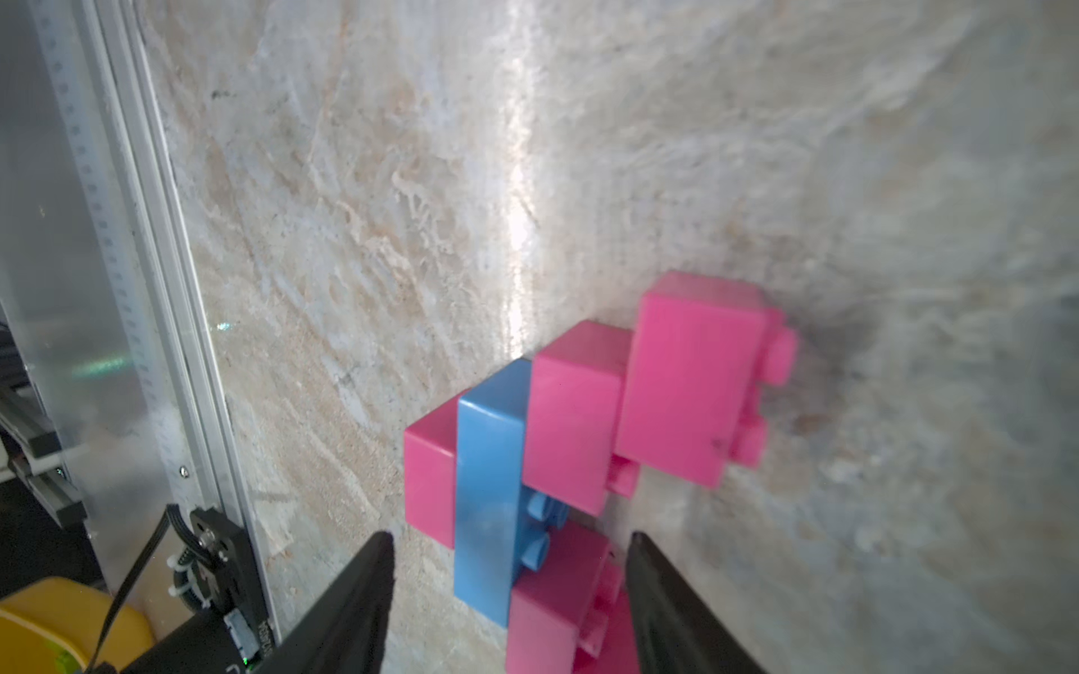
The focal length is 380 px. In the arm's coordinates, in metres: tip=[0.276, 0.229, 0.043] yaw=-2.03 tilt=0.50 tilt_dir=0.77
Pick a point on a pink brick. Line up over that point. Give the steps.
Pink brick: at (561, 602)
Where the gripper would land: (519, 552)
Error right in the picture ~ 0.011 m
Error up in the picture ~ -0.013 m
Picture right, in the arm's axes = (cos(yaw), sin(yaw)) = (cos(-2.03), sin(-2.03)) = (-0.443, -0.896)
Picture up, in the arm's axes = (-sin(yaw), cos(yaw)) = (0.896, -0.443)
Move = error right * picture right + error up * picture up = 0.011 * (-0.443, -0.896) + (-0.013) * (0.896, -0.443) = (-0.017, -0.004) m
Target = tip + move = (0.276, 0.229) + (-0.017, -0.004) = (0.259, 0.225) m
Distance to move = sqrt((-0.017)**2 + (-0.004)**2) = 0.017 m
Already lined up (within 0.02 m)? 0.017 < 0.02, so yes
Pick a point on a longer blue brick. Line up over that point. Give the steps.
Longer blue brick: at (488, 468)
Where the gripper would land: (519, 552)
Error right in the picture ~ -0.009 m
Error up in the picture ~ 0.020 m
Picture right, in the arm's axes = (cos(yaw), sin(yaw)) = (cos(-2.03), sin(-2.03)) = (-0.443, -0.896)
Picture up, in the arm's axes = (-sin(yaw), cos(yaw)) = (0.896, -0.443)
Move = error right * picture right + error up * picture up = -0.009 * (-0.443, -0.896) + 0.020 * (0.896, -0.443) = (0.022, -0.001) m
Target = tip + move = (0.276, 0.229) + (0.022, -0.001) = (0.298, 0.228) m
Distance to move = sqrt(0.022**2 + (-0.001)**2) = 0.022 m
Already lined up (within 0.02 m)? 0.022 >= 0.02, so no
